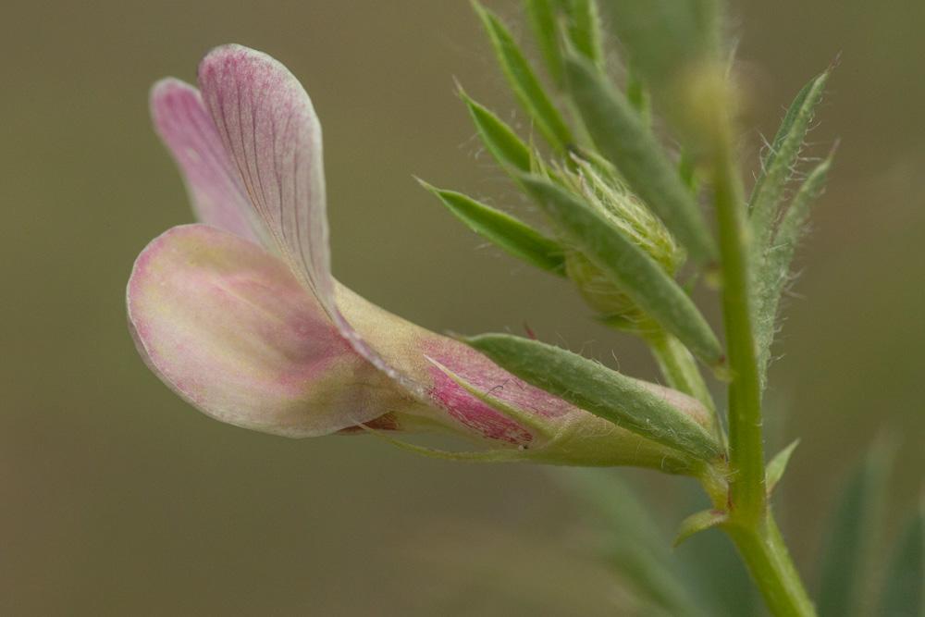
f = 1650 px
The real-world length of the vetch flower at column 293, row 309 comes to approximately 24 mm.
The breadth of the vetch flower at column 293, row 309 is about 11 mm.
The camera sees the green leaflet at column 599, row 391 at a depth of 56 mm.
The distance from the camera to the vetch flower at column 293, row 309 is 62 mm.
